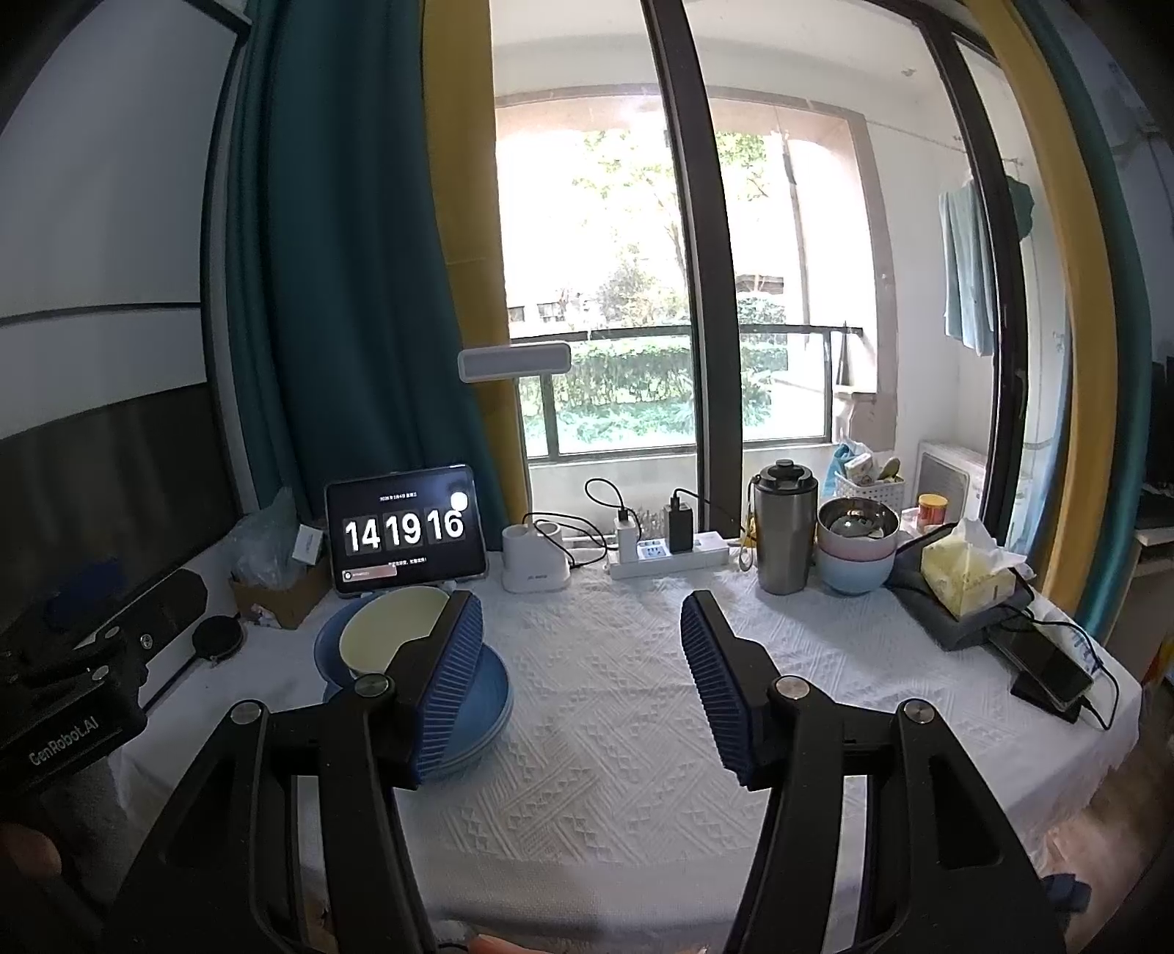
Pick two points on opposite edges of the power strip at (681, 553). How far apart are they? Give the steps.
True size ≈ 18.6 cm
Edges: (607, 564), (728, 547)
Size in pixels = √((728 − 607)² + (564 − 547)²) = 122 px
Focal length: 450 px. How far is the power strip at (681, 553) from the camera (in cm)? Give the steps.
Depth = focal length × true size ÷ size in pixels = 450 × 18.6 ÷ 122 = 68.6 cm
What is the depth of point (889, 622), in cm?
44.0
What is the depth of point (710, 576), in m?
0.631
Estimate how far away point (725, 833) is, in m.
0.249
